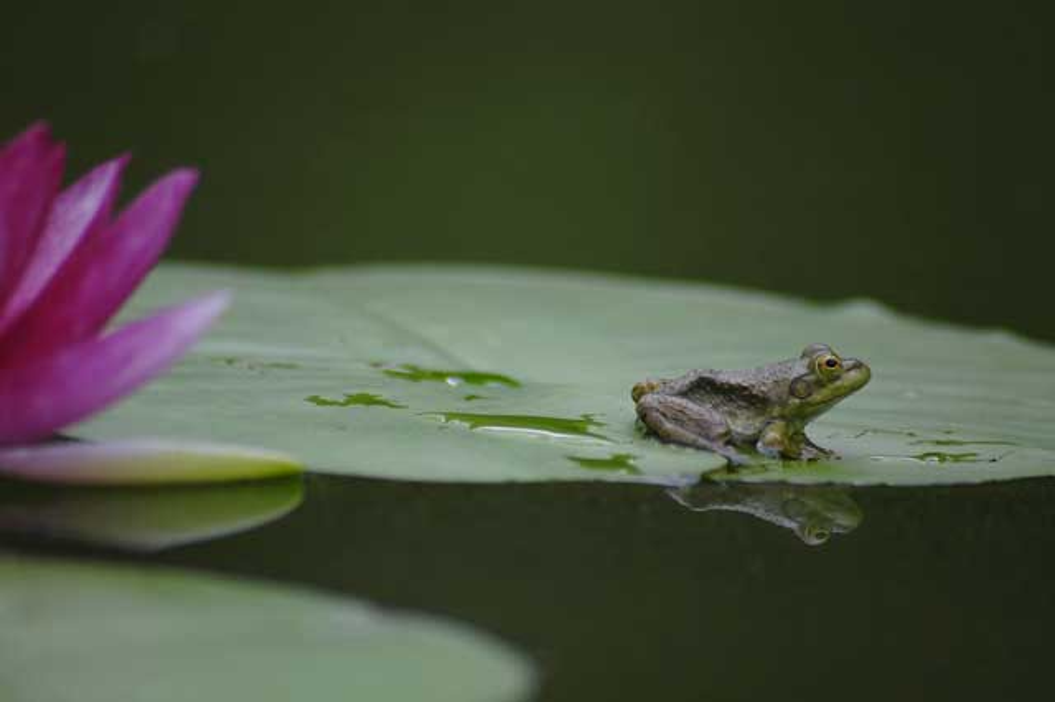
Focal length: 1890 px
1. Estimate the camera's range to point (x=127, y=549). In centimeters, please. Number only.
29.2
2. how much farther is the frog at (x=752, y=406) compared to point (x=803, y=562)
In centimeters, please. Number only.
8.6
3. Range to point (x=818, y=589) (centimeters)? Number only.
29.9
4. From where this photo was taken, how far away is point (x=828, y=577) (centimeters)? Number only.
30.4
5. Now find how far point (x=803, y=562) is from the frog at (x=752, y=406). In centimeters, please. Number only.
8.9
